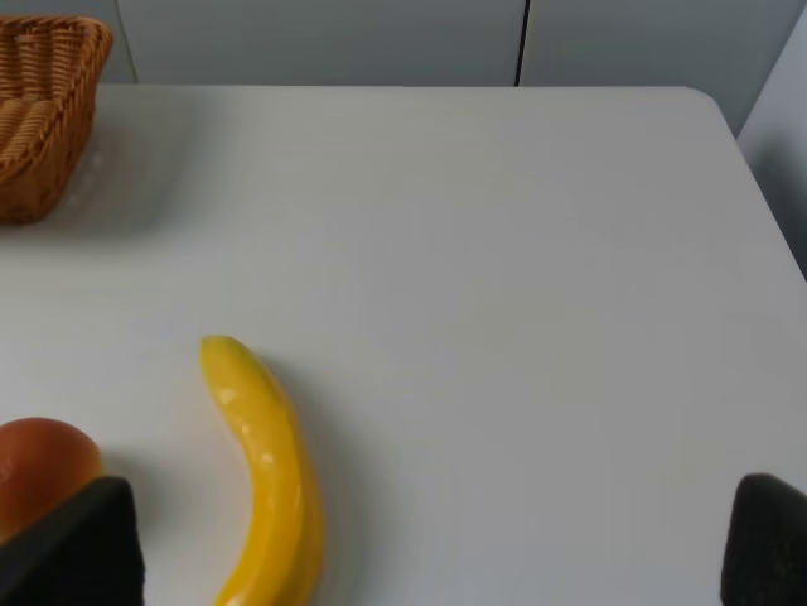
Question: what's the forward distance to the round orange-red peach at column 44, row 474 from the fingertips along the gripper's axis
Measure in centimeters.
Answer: 20.5

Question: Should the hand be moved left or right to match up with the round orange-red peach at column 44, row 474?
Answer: left

